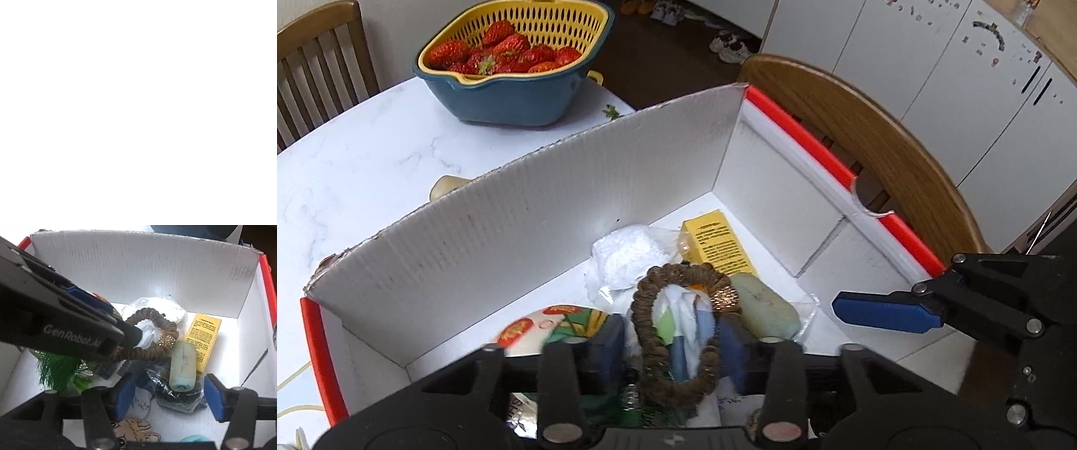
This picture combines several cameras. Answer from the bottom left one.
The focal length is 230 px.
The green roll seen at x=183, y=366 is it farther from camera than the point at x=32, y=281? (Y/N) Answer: Y
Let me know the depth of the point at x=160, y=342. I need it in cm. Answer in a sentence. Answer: The point at x=160, y=342 lies at roughly 21.0 cm from the camera.
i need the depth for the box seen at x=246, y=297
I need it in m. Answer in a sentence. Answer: The distance between the lens and the box seen at x=246, y=297 is 0.251 m.
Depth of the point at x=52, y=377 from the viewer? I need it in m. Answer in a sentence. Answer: The distance between the lens and the point at x=52, y=377 is 0.205 m.
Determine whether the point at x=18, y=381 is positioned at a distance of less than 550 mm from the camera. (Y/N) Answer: Y
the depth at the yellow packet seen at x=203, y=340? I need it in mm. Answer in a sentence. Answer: From the lens, the yellow packet seen at x=203, y=340 is about 233 mm away.
